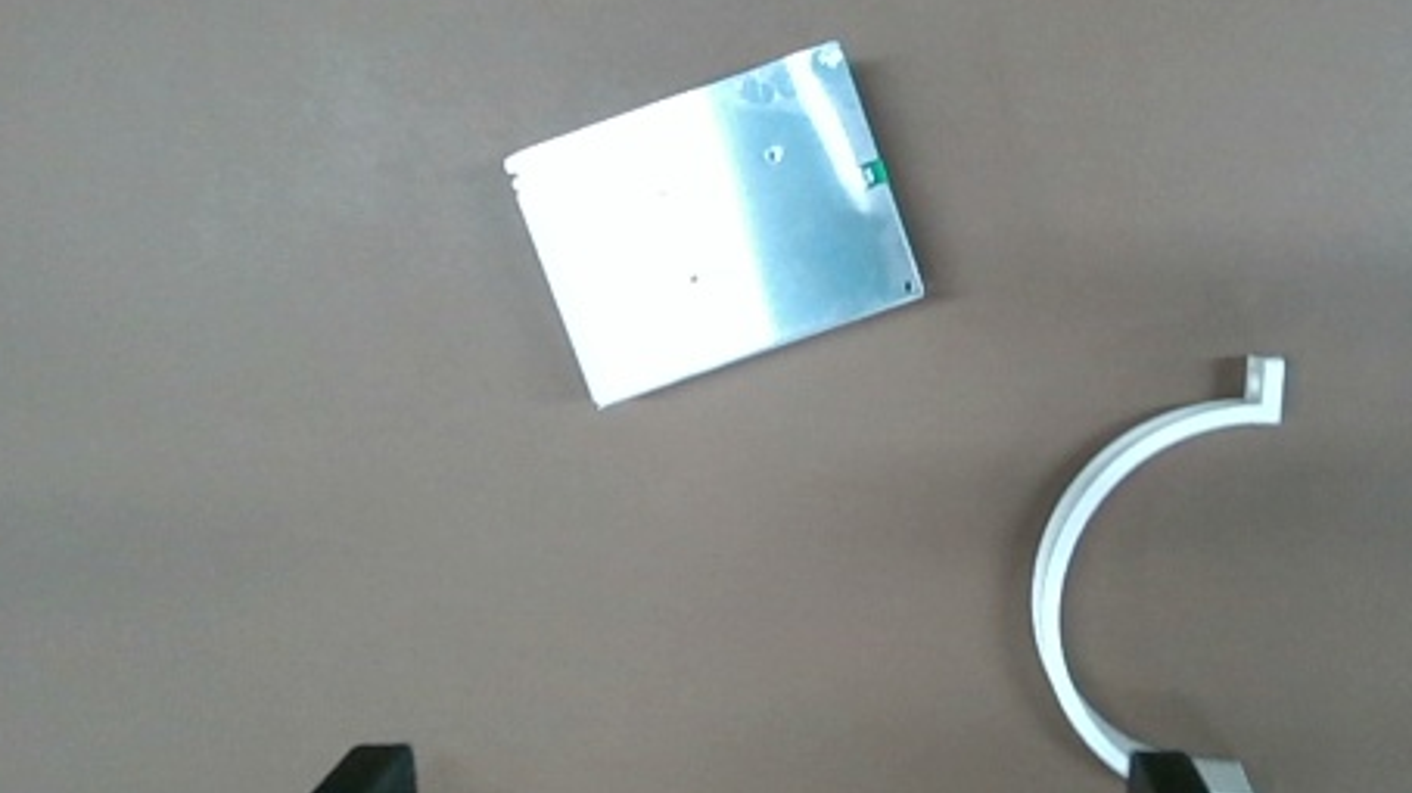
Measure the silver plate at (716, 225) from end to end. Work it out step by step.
Real span ≈ 12.9 cm
Endpoints: (552, 283), (884, 167)
Span in the image = sqrt((884 - 552)^2 + (283 - 167)^2) = 352 px
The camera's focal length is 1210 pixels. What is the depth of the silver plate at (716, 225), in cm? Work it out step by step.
Distance from the camera = focal length * real span / span in the image = 1210 * 12.9 / 352 = 44.3 cm
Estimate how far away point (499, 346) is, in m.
0.486
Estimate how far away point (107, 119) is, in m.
0.475
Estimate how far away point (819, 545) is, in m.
0.496
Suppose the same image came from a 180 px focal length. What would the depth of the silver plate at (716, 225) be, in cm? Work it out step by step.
Distance from the camera = focal length * real span / span in the image = 180 * 12.9 / 352 = 6.6 cm
